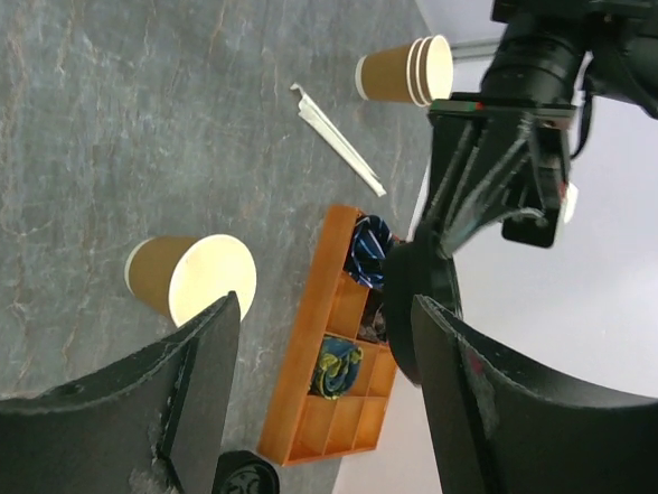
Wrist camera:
[request] How far into the scene is the small tan paper cup @ (187, 281), counting from the camera?
[reply] 34.1 centimetres
[request] What's the camera depth reading for the thin white stick @ (339, 140)?
[reply] 61.6 centimetres
[request] Estimate how far from the lens the point at (132, 411) is.
[reply] 6.9 centimetres
[request] Am I right that the point at (550, 385) is closer to the camera than the point at (310, 318), or not? True or false?
[reply] True
[request] Straight-line distance, the thin white stick @ (339, 140) to the small tan paper cup @ (187, 281)?
[reply] 35.0 centimetres
[request] In this picture, how far from the camera is the point at (477, 212)?
[reply] 23.7 centimetres
[request] Is the point at (417, 111) more distant from the camera than 33 centimetres? True or false?
[reply] True
